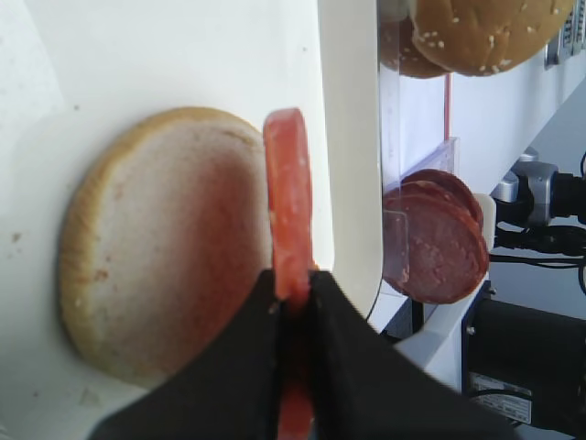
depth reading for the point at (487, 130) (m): 0.488
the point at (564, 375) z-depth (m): 0.351
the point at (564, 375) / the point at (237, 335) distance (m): 0.365
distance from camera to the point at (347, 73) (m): 0.202
